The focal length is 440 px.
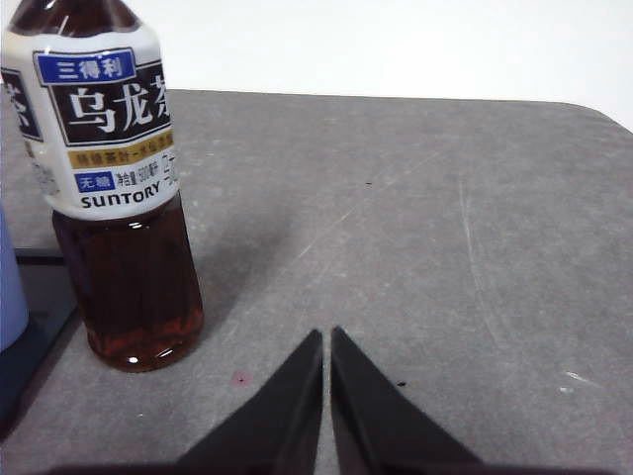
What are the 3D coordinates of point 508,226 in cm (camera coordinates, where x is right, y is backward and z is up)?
(16.1, -39.1, 0.9)

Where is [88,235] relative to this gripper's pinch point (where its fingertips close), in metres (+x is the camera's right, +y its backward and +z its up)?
(-0.105, -0.074, 0.030)

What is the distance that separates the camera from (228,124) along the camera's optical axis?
1.853ft

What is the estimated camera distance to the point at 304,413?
0.087 meters

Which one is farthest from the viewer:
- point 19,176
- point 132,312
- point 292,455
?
point 19,176

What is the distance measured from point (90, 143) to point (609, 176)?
0.506 m

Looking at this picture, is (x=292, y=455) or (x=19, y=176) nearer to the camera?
(x=292, y=455)

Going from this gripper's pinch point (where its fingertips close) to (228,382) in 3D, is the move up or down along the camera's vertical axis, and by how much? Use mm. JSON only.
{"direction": "down", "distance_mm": 51}

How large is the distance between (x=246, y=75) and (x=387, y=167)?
12.08 inches

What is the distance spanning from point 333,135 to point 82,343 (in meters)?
0.378

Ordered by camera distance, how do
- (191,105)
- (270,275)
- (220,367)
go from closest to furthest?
(220,367), (270,275), (191,105)

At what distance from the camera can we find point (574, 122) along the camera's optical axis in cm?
63.1

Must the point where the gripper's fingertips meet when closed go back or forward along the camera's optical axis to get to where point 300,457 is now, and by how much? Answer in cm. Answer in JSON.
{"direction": "back", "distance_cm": 3.7}

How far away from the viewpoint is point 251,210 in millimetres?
396

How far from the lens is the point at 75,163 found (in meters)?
0.178

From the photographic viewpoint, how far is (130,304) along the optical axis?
0.223 meters

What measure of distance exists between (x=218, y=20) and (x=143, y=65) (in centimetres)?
50.8

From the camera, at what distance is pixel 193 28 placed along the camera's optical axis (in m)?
0.626

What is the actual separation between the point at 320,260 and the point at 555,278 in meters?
0.175

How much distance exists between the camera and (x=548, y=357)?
0.268m

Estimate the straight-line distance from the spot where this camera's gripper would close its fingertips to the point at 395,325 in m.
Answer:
0.170

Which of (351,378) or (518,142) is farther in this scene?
(518,142)

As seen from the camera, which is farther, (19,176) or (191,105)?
(191,105)

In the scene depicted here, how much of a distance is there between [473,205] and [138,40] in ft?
1.076

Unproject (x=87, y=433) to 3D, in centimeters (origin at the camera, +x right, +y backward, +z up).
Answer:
(-11.4, -21.6, -9.5)

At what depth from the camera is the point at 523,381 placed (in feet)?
0.830

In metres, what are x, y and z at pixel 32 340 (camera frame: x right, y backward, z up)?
(-0.167, -0.255, -0.060)
